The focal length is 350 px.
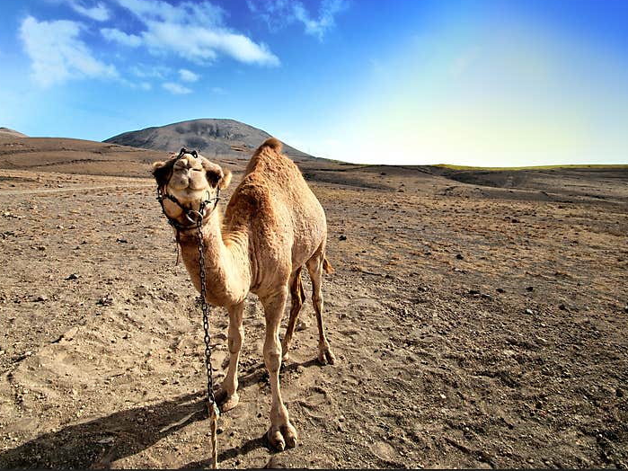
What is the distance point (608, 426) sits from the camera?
3800 millimetres

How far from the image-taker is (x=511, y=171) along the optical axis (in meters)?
48.0

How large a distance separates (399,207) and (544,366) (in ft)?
50.9

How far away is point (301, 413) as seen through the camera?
4.02m

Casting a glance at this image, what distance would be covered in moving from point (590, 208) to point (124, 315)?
80.8 ft

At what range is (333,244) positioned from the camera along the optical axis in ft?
36.3

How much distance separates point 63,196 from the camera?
614 inches

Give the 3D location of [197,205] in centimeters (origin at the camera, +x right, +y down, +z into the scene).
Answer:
(-79, -20, 239)

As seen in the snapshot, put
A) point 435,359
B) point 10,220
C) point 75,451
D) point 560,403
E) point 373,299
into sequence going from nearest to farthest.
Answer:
point 75,451 → point 560,403 → point 435,359 → point 373,299 → point 10,220

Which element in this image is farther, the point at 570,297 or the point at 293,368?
the point at 570,297

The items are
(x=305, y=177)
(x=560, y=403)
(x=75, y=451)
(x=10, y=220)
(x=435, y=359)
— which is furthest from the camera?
(x=305, y=177)

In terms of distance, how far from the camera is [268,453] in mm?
3477

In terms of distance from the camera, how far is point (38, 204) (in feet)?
42.7

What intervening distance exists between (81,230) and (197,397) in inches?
313

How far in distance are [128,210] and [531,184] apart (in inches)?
1437

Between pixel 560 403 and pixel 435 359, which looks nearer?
pixel 560 403

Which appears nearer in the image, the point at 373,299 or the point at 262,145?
the point at 262,145

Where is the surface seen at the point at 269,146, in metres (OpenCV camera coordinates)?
(-0.66, -1.29, 5.17)

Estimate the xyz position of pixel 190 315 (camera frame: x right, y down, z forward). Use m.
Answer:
(-2.08, 1.35, 5.93)

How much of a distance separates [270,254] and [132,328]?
10.1ft

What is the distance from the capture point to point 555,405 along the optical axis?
13.5 ft

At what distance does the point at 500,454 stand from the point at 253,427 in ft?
8.18

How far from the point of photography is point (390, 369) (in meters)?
4.81
